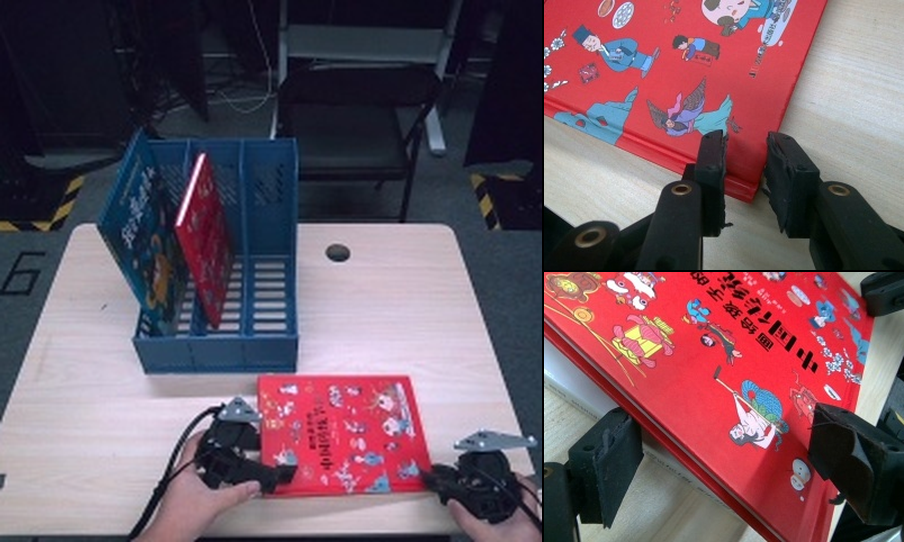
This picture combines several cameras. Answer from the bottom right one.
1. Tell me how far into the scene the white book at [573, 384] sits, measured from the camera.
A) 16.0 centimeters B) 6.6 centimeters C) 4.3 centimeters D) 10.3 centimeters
D
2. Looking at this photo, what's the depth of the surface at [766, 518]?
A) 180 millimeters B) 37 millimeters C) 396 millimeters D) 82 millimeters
D
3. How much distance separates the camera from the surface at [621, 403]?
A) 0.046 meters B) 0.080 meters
B
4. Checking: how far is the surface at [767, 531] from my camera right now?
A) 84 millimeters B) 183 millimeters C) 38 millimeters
A
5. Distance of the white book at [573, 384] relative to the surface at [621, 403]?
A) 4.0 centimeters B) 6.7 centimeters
A
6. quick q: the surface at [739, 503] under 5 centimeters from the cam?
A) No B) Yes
A
